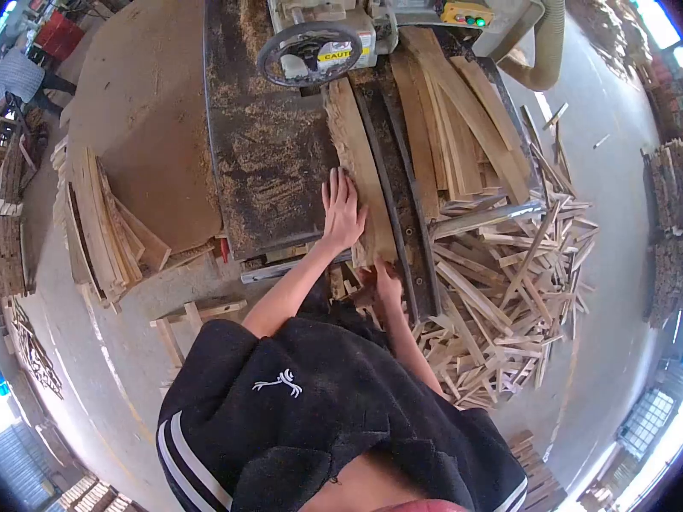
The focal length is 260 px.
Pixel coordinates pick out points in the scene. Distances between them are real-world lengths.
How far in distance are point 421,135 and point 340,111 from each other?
0.205m

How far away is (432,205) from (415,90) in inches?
12.00

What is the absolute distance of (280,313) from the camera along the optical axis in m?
0.438

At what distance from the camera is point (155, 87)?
56.2 centimetres

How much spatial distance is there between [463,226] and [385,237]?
259 millimetres

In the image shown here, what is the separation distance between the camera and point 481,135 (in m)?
0.498

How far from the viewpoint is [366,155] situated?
57.4 cm

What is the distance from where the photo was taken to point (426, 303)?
0.626 m

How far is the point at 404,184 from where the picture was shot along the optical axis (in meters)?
0.585

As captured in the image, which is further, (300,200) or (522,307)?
(522,307)

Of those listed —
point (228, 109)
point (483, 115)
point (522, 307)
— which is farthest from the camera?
point (522, 307)

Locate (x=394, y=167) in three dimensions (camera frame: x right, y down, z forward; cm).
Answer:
(12.4, -20.3, 57.4)

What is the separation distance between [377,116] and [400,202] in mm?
215

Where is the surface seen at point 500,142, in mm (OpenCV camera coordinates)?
(376, -260, 490)

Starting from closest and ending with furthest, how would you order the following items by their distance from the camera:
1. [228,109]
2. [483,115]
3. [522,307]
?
1. [483,115]
2. [228,109]
3. [522,307]

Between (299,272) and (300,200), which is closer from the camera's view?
(299,272)

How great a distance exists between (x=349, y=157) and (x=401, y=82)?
261 millimetres

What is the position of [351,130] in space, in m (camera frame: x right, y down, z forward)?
(0.026, -0.293, 0.566)

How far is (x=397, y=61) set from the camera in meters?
0.550

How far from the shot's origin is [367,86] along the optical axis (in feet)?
1.810

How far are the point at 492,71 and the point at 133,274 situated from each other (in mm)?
1238

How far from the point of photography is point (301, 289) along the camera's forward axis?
485mm

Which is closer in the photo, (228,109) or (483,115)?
(483,115)
